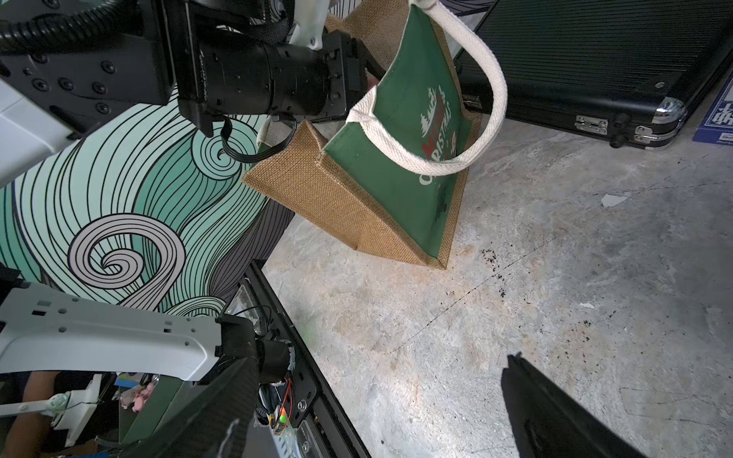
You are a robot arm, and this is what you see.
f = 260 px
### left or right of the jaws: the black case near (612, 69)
From the hand's current position, the black case is to the right.

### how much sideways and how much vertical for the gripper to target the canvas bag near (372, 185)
You point straight at the canvas bag after moving 0.2 centimeters to the left and 0.9 centimeters up.

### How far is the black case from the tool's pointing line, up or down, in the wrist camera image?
In tool coordinates, the vertical delta from the gripper's pointing axis to the black case is 10.6 centimeters up.

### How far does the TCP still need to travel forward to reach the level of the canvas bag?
Measured along the approach axis, the fingertips are short of the canvas bag by 18.0 centimeters.

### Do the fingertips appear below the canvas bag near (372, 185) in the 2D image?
Yes.

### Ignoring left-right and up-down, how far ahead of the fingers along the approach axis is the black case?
The approach depth from the fingertips to the black case is about 25.6 centimeters.

